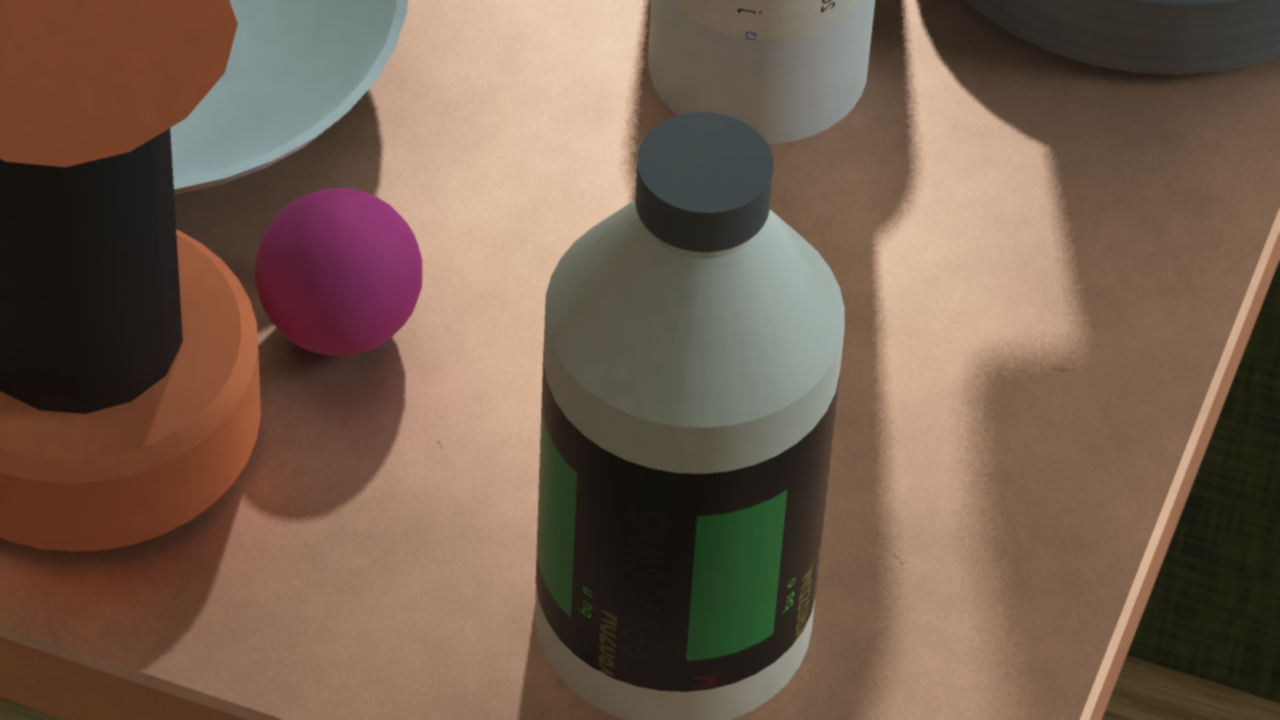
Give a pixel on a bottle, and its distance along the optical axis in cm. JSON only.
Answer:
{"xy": [686, 436], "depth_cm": 103.9}

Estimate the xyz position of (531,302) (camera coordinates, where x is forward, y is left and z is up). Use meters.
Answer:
(1.210, 0.028, 0.015)

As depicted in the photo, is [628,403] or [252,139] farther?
[252,139]

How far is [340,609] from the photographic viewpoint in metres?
1.14

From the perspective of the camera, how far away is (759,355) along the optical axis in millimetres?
1035

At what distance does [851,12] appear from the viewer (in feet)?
4.01

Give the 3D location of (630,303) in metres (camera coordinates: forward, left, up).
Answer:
(1.033, 0.002, 0.013)

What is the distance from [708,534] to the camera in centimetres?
106.6

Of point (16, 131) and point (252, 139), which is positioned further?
point (252, 139)

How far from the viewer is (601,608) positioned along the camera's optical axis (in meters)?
1.10

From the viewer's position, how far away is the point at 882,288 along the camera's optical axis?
1.22m

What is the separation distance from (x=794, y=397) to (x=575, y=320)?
5.2 cm

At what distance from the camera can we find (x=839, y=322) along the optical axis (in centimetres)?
105.5

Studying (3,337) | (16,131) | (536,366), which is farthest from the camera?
(536,366)

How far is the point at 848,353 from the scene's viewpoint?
3.945 feet

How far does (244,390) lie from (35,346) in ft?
0.19

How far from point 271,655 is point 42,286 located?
10.9cm

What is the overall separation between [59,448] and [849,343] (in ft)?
0.69
